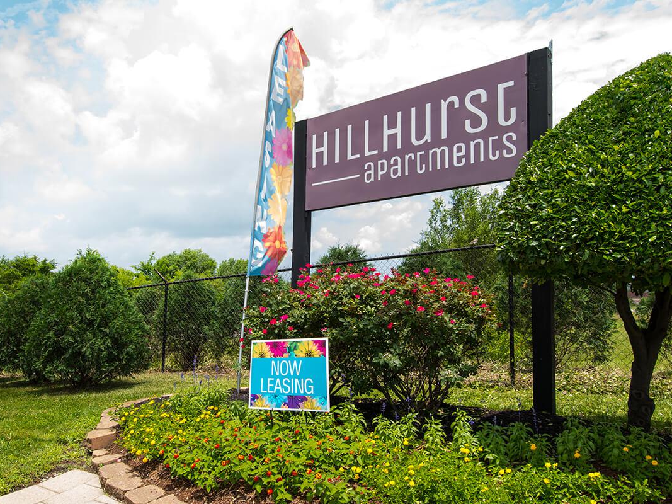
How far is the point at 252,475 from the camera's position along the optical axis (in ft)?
8.99

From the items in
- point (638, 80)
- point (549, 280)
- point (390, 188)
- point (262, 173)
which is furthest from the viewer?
point (262, 173)

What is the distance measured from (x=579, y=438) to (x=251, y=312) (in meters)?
2.84

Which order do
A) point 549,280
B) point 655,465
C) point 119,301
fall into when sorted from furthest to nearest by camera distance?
point 119,301, point 549,280, point 655,465

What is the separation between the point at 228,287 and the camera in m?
10.0

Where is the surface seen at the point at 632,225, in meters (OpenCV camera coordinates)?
(1.73, -0.16, 2.85)

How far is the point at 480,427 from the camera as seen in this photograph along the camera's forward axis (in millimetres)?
3514

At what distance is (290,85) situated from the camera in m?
6.64

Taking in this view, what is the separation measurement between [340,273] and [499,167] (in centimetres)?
170

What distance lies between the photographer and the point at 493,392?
5.71 metres

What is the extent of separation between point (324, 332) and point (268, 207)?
8.70 ft

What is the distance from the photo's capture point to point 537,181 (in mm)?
3364

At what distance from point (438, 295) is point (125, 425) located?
2891mm

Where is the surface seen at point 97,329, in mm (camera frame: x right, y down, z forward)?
(-3481, 1134, 7072)

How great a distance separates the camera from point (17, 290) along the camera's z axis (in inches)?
366

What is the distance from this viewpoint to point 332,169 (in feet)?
18.2

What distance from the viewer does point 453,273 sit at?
9840 millimetres

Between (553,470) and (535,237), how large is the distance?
1402mm

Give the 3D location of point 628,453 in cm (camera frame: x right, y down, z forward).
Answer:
(168, 116, 278)

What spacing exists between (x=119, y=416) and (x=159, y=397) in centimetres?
72

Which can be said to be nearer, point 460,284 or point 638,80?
point 638,80

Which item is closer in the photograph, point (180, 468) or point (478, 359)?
point (180, 468)
